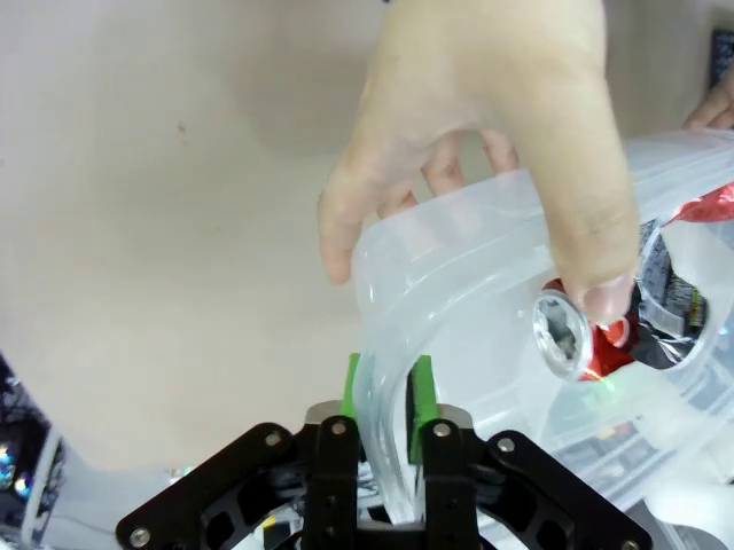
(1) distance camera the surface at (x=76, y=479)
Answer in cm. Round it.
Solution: 163 centimetres
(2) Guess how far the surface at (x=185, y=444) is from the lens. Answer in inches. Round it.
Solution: 19 inches
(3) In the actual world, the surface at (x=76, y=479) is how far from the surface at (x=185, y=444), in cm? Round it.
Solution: 191 centimetres
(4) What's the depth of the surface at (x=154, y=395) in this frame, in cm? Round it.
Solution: 43 centimetres
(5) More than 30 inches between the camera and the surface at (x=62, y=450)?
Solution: Yes
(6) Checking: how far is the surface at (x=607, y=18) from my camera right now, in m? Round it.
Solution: 0.30 metres
